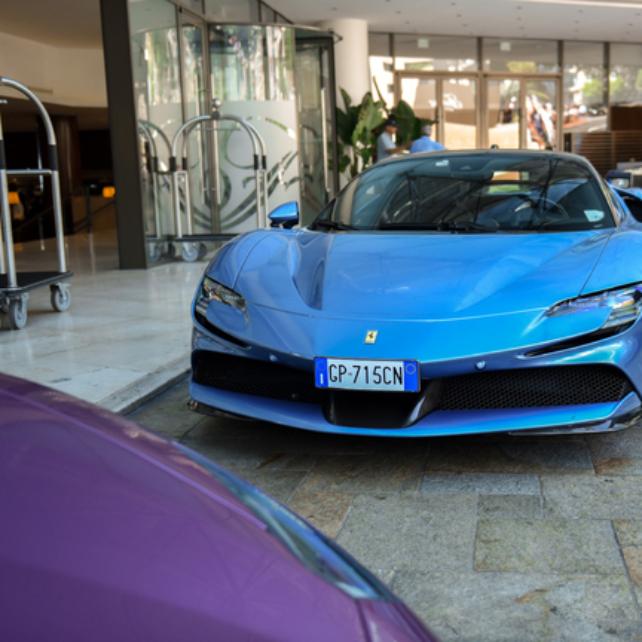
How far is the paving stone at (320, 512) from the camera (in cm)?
253.5
